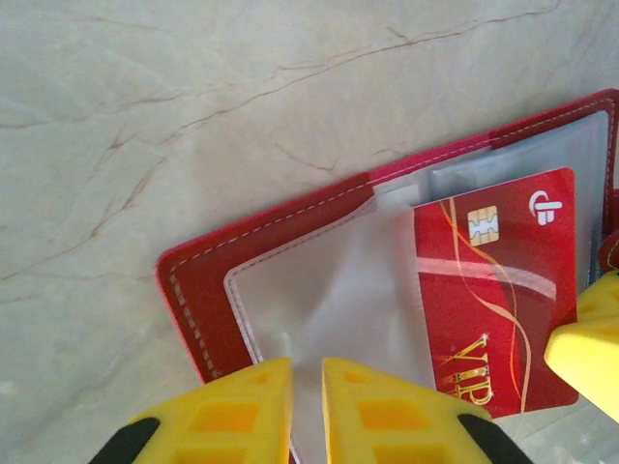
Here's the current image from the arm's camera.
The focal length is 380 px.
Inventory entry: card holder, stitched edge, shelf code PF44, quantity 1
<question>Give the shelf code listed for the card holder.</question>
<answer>Shelf code PF44</answer>
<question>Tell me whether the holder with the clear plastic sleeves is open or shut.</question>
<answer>The holder is open.</answer>
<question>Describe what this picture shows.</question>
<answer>Yellow gripper fingers are close to a red card holder with clear plastic sleeves and a red card, on a pale surface with brownish veins.</answer>
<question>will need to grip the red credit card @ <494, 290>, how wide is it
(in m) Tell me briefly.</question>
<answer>0.048 m or so.</answer>
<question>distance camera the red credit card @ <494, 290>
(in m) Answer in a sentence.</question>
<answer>The red credit card @ <494, 290> sits about 0.114 m away.</answer>
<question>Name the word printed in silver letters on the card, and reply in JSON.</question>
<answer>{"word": "VIP", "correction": "The letters are gold, not silver."}</answer>
